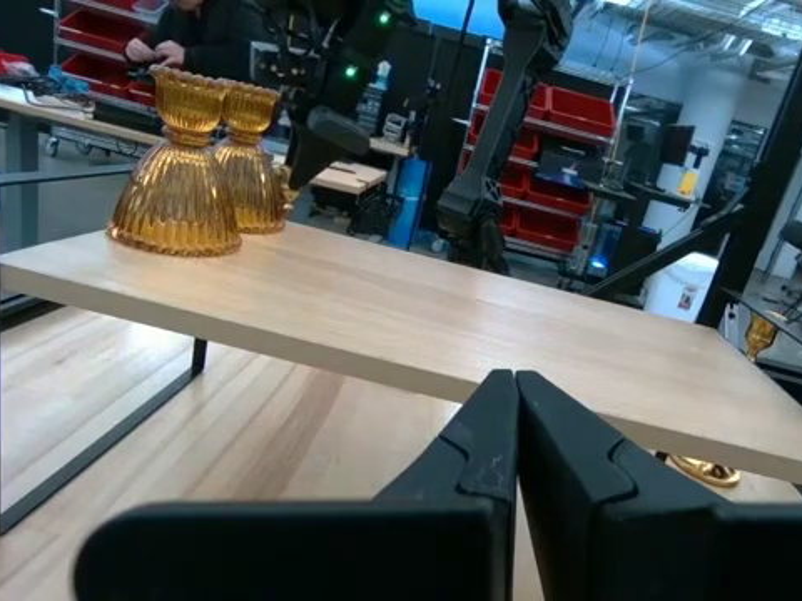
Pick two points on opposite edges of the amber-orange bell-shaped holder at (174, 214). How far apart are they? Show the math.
Real size: about 9.6 cm
Edge pixels: (169, 254), (211, 78)
Size in the image = sqrt((211 - 169)^2 + (254 - 78)^2) = 181 px
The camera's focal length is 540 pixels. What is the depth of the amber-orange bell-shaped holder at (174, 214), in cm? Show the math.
Distance = focal length * real size / size in the image = 540 * 9.6 / 181 = 28.6 cm
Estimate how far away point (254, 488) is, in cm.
34.4
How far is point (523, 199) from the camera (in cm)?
433.1
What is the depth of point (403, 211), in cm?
402.4
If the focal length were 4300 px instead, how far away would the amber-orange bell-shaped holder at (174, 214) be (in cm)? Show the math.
Distance = focal length * real size / size in the image = 4300 * 9.6 / 181 = 228.1 cm
